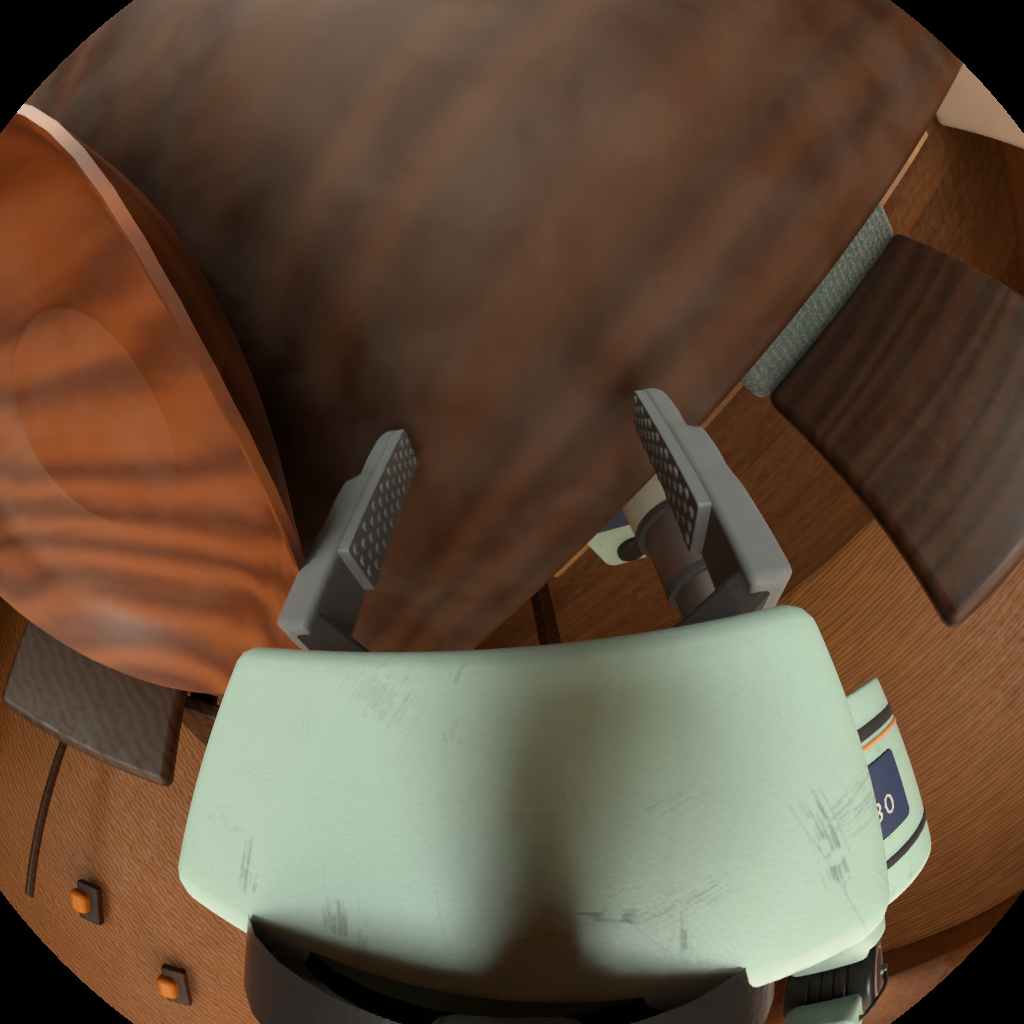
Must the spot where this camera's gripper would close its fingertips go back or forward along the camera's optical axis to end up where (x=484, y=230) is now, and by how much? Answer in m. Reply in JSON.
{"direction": "back", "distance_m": 0.041}

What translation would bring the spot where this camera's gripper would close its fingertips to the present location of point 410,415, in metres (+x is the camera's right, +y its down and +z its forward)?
(-0.039, -0.005, 0.001)

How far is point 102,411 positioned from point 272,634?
0.126m

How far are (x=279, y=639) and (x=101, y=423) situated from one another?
127 mm

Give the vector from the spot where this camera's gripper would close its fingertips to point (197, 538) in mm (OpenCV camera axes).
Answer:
(-152, 43, 8)

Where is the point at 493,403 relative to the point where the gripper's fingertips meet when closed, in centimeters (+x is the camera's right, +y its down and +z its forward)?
(-0.9, -0.9, 0.3)

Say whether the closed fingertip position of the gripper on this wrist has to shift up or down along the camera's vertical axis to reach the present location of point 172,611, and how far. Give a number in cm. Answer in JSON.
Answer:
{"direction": "down", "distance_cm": 8.9}

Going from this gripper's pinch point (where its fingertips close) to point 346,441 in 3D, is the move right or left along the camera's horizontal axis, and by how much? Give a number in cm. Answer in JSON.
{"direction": "left", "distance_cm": 6.6}

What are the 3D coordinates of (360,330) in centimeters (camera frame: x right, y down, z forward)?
(-4.9, -5.8, 10.7)

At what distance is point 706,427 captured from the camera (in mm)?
1110

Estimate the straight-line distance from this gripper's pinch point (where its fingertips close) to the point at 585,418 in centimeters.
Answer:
2.9

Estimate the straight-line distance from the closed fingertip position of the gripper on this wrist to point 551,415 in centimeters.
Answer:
1.7

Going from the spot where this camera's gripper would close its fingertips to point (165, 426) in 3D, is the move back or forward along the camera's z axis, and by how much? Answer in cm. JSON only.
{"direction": "back", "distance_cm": 2.7}

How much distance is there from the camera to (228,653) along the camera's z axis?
153 mm

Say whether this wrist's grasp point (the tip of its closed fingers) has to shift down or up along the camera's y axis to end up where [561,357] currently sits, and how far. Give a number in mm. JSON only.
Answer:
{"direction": "up", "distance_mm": 23}

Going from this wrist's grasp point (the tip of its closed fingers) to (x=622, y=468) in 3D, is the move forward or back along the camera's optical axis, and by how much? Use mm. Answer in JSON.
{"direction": "forward", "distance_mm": 33}

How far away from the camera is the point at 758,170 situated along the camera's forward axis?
7.4 cm

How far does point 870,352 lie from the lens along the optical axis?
0.345m

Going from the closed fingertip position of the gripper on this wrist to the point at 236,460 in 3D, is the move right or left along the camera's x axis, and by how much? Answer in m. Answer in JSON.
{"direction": "left", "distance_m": 0.100}

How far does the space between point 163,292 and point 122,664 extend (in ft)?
0.814
